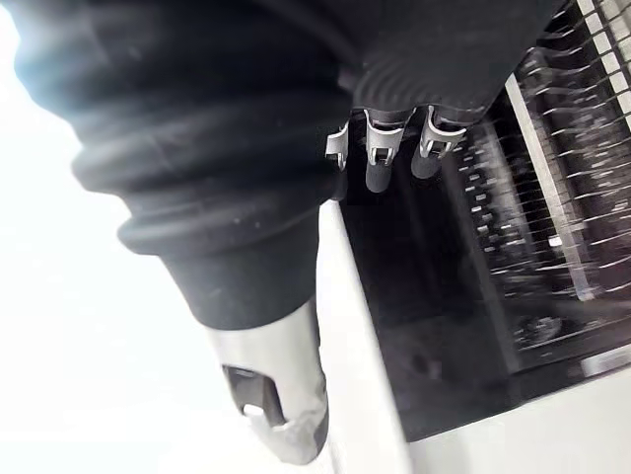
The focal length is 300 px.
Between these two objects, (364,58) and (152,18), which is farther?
(364,58)

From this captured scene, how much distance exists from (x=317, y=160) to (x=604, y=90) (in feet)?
1.285

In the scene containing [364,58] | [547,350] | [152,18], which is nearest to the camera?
[152,18]

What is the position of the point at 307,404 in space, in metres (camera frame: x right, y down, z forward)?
(0.000, 0.041, 0.080)

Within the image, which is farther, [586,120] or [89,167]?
[586,120]

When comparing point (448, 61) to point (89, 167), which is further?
point (448, 61)

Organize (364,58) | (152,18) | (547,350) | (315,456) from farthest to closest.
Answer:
(547,350), (315,456), (364,58), (152,18)

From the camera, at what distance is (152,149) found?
0.051 m

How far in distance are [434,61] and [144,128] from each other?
0.225ft

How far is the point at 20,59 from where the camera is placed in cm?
4.4

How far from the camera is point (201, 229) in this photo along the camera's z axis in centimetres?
5.7

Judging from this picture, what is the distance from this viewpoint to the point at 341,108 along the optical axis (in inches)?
2.47

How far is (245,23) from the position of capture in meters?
0.044

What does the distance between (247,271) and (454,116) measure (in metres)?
0.111

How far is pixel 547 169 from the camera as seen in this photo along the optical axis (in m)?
0.281

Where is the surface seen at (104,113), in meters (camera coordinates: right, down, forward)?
(-0.033, -0.022, 0.048)

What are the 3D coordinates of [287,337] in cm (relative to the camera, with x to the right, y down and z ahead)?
(-0.5, 2.2, 7.3)

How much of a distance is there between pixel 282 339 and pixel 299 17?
0.065 m

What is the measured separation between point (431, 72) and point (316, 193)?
0.047 metres

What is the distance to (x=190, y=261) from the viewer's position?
0.061 meters

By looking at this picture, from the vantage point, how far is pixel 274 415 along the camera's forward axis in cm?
7.7

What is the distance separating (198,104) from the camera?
47mm

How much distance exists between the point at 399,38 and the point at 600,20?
0.389 meters
